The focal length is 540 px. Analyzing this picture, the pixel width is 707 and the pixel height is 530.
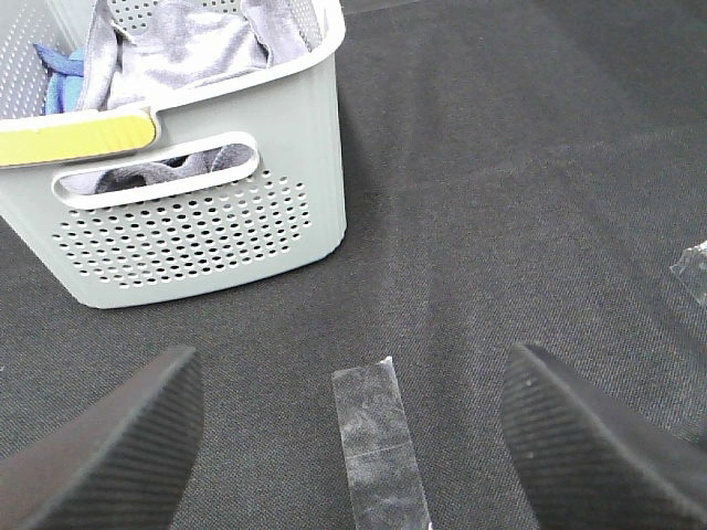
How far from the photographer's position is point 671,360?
14.84 inches

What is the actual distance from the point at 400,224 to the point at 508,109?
194mm

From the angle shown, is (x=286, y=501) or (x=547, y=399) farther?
(x=286, y=501)

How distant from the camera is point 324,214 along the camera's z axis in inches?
16.26

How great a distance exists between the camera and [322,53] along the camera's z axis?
307mm

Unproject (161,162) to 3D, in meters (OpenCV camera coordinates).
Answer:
(-0.132, -0.054, 0.382)

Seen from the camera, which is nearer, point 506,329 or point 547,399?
point 547,399

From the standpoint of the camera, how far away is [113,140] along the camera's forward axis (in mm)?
294

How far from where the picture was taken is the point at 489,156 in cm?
52.5

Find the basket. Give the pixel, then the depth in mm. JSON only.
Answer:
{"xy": [222, 236], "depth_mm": 391}

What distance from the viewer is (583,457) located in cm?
8.6

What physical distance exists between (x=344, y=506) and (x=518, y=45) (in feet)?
1.758

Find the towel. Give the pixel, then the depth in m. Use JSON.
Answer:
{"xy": [189, 50], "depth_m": 0.532}

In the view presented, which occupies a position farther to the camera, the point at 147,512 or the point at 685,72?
the point at 685,72

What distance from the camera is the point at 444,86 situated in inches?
23.72

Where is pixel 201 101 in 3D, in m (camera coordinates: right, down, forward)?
(-0.081, -0.076, 0.296)

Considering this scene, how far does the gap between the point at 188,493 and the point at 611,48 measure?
24.24 inches

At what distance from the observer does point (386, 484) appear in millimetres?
342

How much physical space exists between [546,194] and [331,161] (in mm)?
214
